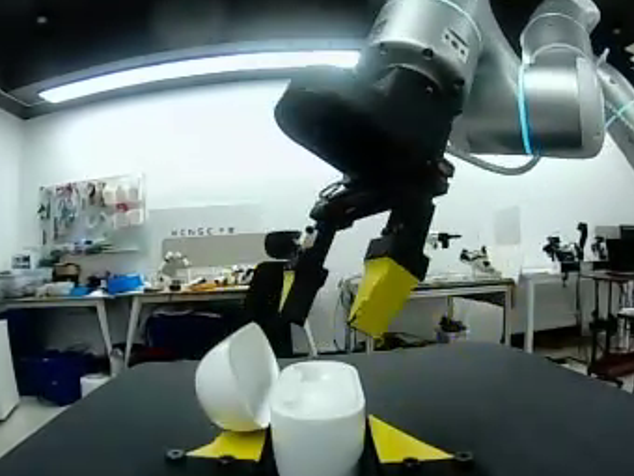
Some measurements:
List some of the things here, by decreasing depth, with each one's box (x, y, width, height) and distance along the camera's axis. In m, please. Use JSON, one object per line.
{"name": "blue plastic bin", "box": [104, 274, 40, 21], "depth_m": 2.590}
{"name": "black office chair", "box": [242, 231, 58, 127], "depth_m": 2.046}

